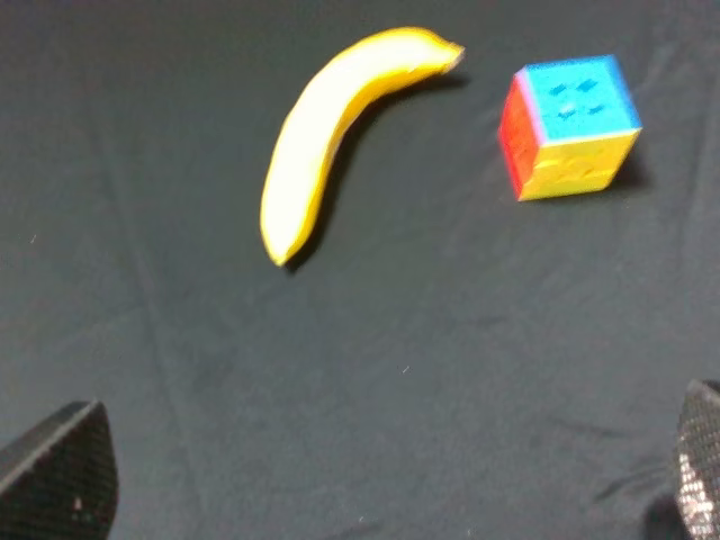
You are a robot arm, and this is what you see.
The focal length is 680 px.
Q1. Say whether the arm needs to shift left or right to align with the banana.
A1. right

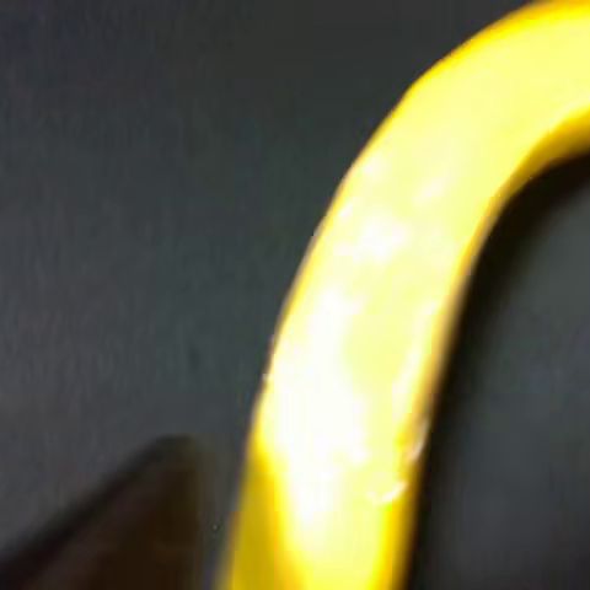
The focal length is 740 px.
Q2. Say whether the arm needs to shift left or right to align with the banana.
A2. right

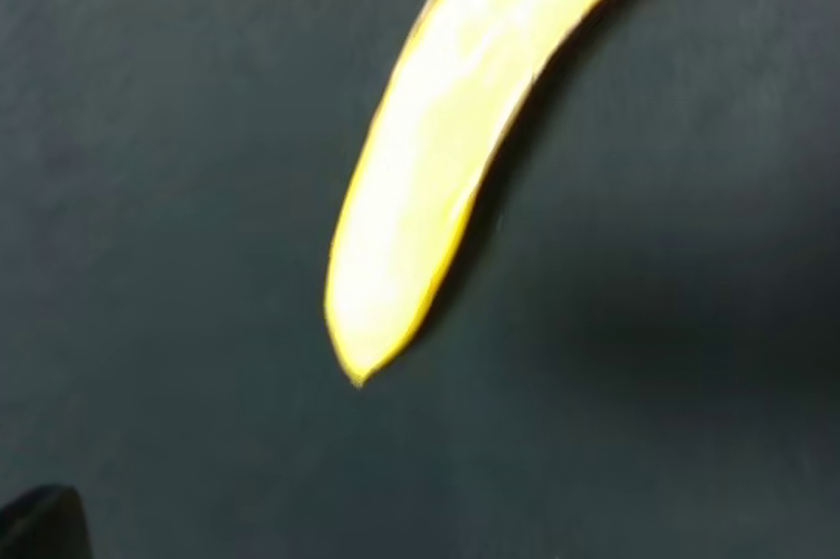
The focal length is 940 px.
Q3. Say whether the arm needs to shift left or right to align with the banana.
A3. right

